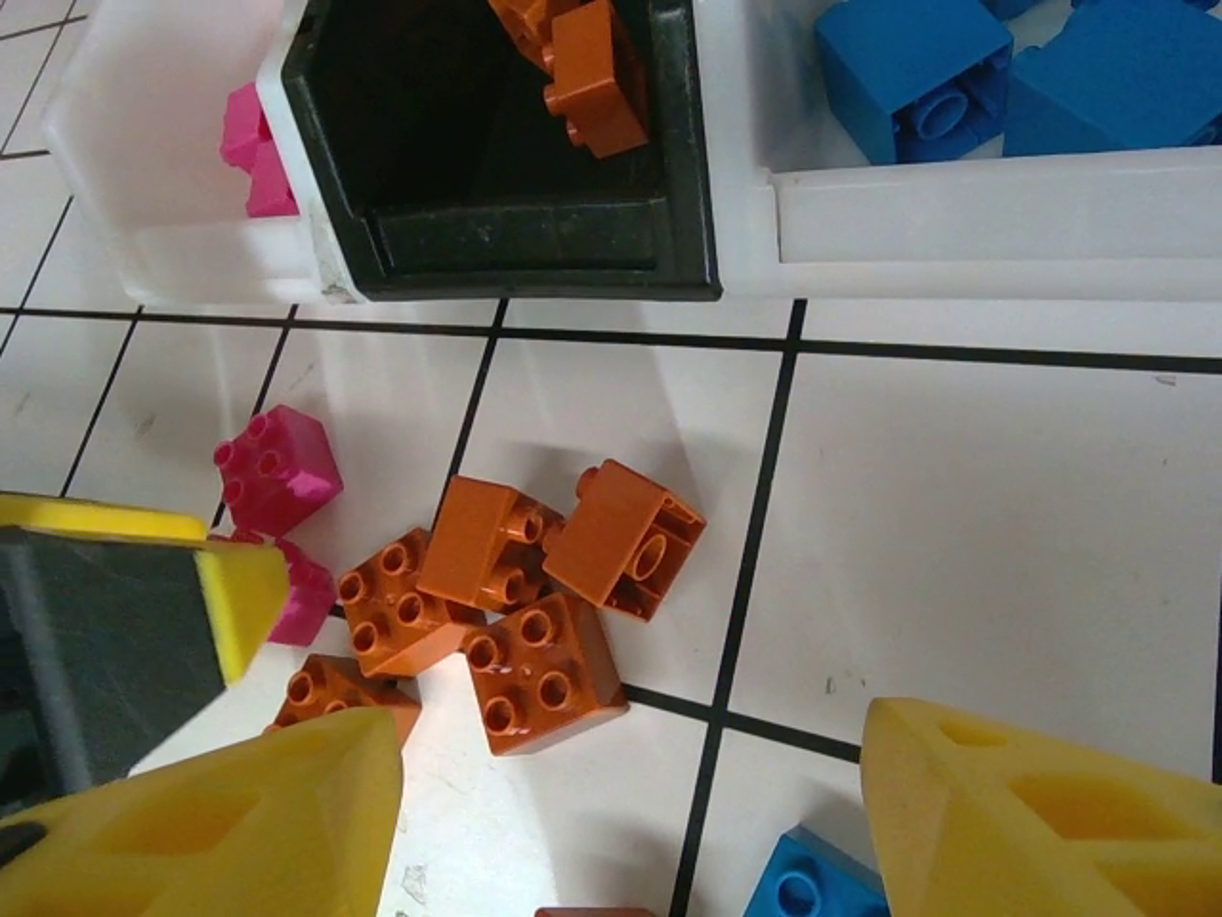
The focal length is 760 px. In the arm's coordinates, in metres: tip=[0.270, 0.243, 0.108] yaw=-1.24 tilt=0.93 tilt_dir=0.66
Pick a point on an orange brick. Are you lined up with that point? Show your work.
Orange brick: pixel (625, 543)
Going straight down, the gripper lands at: (791, 758)
Error right in the image ≈ -0.027 m
Error up in the image ≈ 0.047 m
Image right, in the arm's axes = (cos(yaw), sin(yaw)) = (cos(-1.24), sin(-1.24)) = (0.325, -0.946)
Image up, in the arm's axes = (-sin(yaw), cos(yaw)) = (0.946, 0.325)
Move = error right · image right + error up · image up = -0.027 · (0.325, -0.946) + 0.047 · (0.946, 0.325) = (0.036, 0.041) m
New position = tip + move = (0.270, 0.243) + (0.036, 0.041) = (0.306, 0.284) m
Length of the move = √(0.036² + 0.041²) = 0.055 m
Lined up (within 0.02 m)? 0.055 ≥ 0.02, so no
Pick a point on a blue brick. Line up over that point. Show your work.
Blue brick: pixel (913, 67)
Going straight down, the gripper lands at: (791, 758)
Error right in the image ≈ 0.054 m
Error up in the image ≈ 0.152 m
Image right, in the arm's axes = (cos(yaw), sin(yaw)) = (cos(-1.24), sin(-1.24)) = (0.325, -0.946)
Image up, in the arm's axes = (-sin(yaw), cos(yaw)) = (0.946, 0.325)
Move = error right · image right + error up · image up = 0.054 · (0.325, -0.946) + 0.152 · (0.946, 0.325) = (0.161, -0.002) m
New position = tip + move = (0.270, 0.243) + (0.161, -0.002) = (0.431, 0.241) m
Length of the move = √(0.161² + (-0.002)²) = 0.161 m
Lined up before the move (within 0.02 m)? 0.161 ≥ 0.02, so no
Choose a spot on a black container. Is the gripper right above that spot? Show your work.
Black container: pixel (379, 115)
Going straight down, the gripper lands at: (791, 758)
Error right in the image ≈ -0.093 m
Error up in the image ≈ 0.183 m
Image right, in the arm's axes = (cos(yaw), sin(yaw)) = (cos(-1.24), sin(-1.24)) = (0.325, -0.946)
Image up, in the arm's axes = (-sin(yaw), cos(yaw)) = (0.946, 0.325)
Move = error right · image right + error up · image up = -0.093 · (0.325, -0.946) + 0.183 · (0.946, 0.325) = (0.143, 0.147) m
New position = tip + move = (0.270, 0.243) + (0.143, 0.147) = (0.413, 0.390) m
Length of the move = √(0.143² + 0.147²) = 0.205 m
Lined up (within 0.02 m)? 0.205 ≥ 0.02, so no
